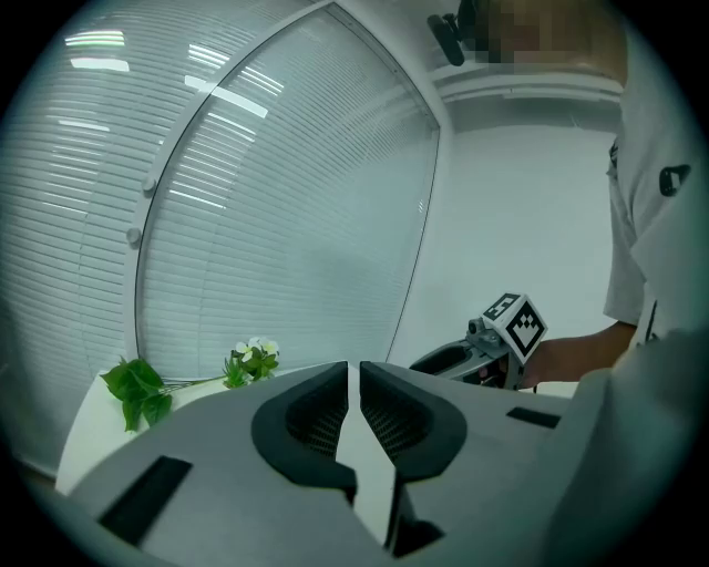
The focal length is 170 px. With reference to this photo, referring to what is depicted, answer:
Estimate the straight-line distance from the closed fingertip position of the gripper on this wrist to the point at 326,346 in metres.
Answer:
0.586

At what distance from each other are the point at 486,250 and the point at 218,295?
1.184 metres

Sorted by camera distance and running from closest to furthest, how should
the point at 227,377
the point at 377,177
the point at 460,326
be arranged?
the point at 227,377 → the point at 377,177 → the point at 460,326

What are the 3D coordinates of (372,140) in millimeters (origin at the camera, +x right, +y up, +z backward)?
(74, 608, -579)

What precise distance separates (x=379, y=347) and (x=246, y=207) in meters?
0.893

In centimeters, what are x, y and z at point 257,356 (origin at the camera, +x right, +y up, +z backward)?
(-22.5, -16.8, -33.7)

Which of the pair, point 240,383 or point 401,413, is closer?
point 401,413

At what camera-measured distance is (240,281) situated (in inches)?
15.62

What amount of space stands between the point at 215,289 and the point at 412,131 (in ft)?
3.943

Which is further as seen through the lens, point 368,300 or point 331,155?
point 368,300

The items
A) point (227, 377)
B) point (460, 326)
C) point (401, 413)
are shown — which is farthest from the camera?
point (460, 326)

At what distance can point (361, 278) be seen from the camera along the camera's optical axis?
2.310 feet

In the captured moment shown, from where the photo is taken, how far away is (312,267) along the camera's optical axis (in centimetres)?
53.9

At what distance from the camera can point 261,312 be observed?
452mm

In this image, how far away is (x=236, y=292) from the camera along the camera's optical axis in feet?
1.292

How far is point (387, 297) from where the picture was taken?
0.866 metres

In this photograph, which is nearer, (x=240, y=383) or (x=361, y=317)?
(x=240, y=383)

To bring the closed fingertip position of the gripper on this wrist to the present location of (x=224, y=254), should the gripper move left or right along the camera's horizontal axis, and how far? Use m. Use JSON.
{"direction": "left", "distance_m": 0.336}

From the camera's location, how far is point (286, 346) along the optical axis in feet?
1.722

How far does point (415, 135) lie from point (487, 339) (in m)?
1.140

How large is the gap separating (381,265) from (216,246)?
2.104 feet

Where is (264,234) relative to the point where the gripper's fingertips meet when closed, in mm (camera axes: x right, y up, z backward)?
(-255, 187, -303)

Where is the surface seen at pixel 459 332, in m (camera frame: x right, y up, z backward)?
(0.555, -0.265, -0.793)

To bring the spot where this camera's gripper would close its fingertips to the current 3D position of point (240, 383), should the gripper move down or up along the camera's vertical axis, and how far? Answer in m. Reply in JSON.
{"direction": "down", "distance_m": 0.177}

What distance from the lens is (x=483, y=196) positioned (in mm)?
824

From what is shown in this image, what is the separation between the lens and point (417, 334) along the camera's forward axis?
36.11 inches

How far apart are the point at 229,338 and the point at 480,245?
1197mm
